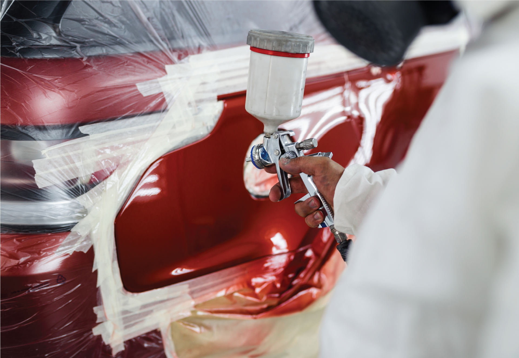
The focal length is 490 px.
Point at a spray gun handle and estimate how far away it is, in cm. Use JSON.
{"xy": [293, 151], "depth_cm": 57.4}
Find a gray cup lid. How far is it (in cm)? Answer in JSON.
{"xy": [280, 41], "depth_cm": 50.5}
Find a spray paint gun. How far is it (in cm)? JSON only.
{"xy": [282, 108], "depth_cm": 53.5}
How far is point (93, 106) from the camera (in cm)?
54.8
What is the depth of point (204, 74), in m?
0.610
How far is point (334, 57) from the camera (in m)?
0.727
